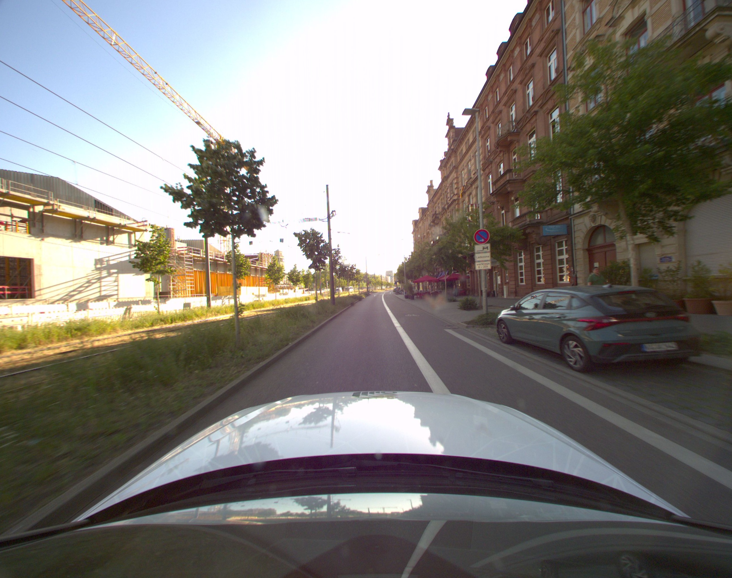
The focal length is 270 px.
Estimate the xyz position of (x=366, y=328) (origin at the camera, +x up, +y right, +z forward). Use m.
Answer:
(-1.64, -0.17, 11.13)

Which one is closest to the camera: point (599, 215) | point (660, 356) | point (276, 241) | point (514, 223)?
point (660, 356)

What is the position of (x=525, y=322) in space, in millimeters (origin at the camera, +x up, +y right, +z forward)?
(-789, 3518, 6258)

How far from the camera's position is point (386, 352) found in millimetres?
6865

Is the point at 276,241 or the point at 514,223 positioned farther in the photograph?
the point at 276,241

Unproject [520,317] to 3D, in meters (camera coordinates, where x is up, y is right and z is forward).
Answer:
(-0.71, 3.55, 6.49)

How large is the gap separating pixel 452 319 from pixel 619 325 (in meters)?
8.70

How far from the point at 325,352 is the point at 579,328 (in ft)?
17.2

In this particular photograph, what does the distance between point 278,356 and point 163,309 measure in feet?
55.3

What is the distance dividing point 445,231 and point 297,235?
9.31 m

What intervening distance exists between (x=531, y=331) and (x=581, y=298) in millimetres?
1441

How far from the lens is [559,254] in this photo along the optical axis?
17.2m

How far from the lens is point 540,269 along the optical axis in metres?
19.0

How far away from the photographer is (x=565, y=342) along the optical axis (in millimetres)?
4996

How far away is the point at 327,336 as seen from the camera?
9171 mm

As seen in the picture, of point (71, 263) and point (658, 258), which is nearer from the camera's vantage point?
point (658, 258)

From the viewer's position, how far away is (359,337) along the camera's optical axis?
8.88m

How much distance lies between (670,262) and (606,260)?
128 inches

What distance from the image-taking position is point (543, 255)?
59.7 ft

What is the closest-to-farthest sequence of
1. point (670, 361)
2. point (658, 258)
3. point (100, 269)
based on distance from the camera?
point (670, 361) < point (658, 258) < point (100, 269)

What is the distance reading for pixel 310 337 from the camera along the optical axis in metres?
8.92

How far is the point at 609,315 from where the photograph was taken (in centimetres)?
443

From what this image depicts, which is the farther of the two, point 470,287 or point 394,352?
point 470,287
